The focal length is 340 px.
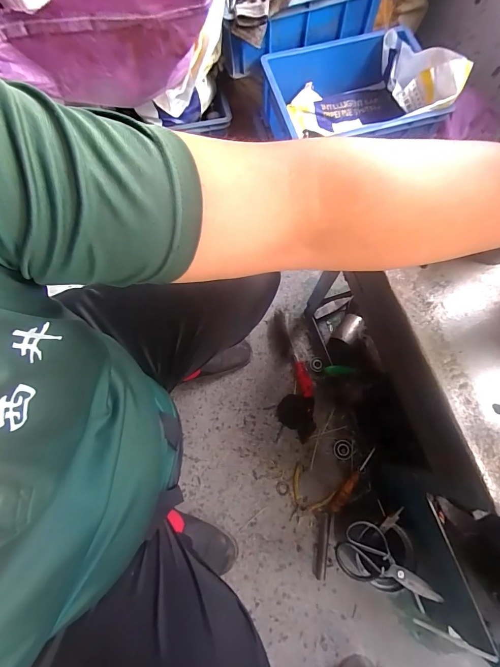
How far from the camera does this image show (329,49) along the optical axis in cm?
84.9

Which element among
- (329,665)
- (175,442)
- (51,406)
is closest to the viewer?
(51,406)

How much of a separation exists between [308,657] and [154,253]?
37.05 inches

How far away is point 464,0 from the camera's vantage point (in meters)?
0.980

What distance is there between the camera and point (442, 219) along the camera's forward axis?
22.6 centimetres

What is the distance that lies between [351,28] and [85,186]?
3.212 ft

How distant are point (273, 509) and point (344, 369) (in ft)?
1.248

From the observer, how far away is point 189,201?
0.208m

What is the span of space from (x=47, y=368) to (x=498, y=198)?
0.338 metres

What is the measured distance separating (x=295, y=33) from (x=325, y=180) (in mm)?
870

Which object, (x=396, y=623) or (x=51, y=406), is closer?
(x=51, y=406)

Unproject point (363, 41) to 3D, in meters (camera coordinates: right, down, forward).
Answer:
(0.283, -0.728, 0.852)

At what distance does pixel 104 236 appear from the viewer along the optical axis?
204mm

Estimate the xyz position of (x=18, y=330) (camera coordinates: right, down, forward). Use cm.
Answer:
(-14.5, -0.2, 21.4)

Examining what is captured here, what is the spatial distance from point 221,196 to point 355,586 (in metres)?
0.910

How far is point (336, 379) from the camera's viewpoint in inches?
34.58

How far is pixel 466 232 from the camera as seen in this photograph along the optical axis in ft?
0.788

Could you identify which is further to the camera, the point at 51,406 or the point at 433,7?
the point at 433,7

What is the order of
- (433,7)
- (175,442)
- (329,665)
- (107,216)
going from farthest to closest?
(433,7), (329,665), (175,442), (107,216)

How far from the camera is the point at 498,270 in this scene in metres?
0.513

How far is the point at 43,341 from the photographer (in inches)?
9.37

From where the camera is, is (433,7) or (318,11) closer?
(318,11)

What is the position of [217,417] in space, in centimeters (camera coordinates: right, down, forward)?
(-8.3, 21.4, 87.4)
